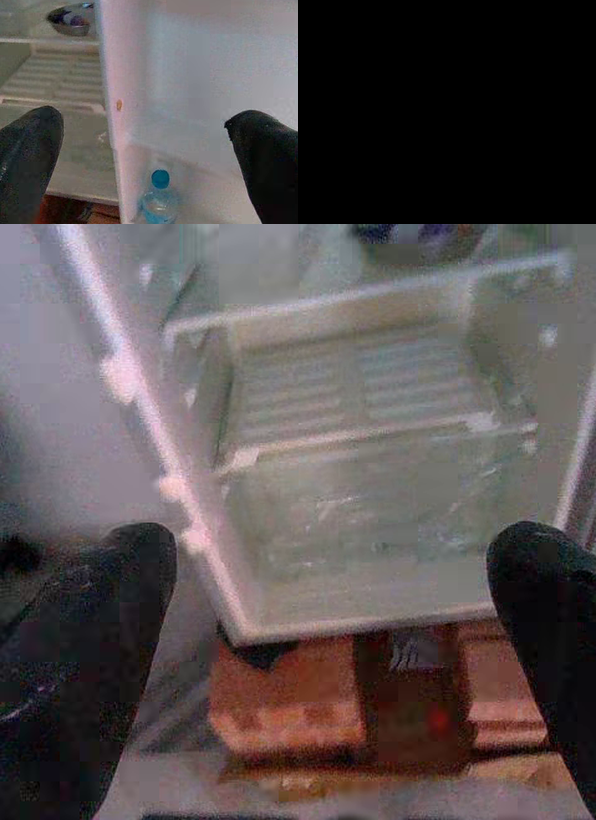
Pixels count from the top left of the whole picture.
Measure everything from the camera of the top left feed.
1. Would you say the spot at pixel (271, 177) is behind the spot at pixel (27, 83), depth-wise, from the camera's view? Return a boolean.
False
2. how far is the blue cap at (160, 178) from the metal bowl at (70, 18) in real life
(Unit: metres) Roughly is fine.
0.36 meters.
3. What is the depth value of the blue cap at (160, 178)? (Unit: metres) Roughly is fine.
0.44 meters.
4. Please give distance of the spot at pixel (80, 162) from the spot at pixel (170, 111). (Unit: metres) Roughly is fine.
0.50 meters.
5. What distance separates the spot at pixel (27, 83) from the spot at pixel (125, 32)? (Unit: metres) Roughly is fine.
0.50 meters.
6. Please compute the straight-line distance between the spot at pixel (118, 50) and the spot at pixel (136, 141). (Unit: metres) Roughly is fine.
0.12 meters.
7. Is the spot at pixel (170, 111) in excess of 0.6 meters from the lens? Return a boolean.
False
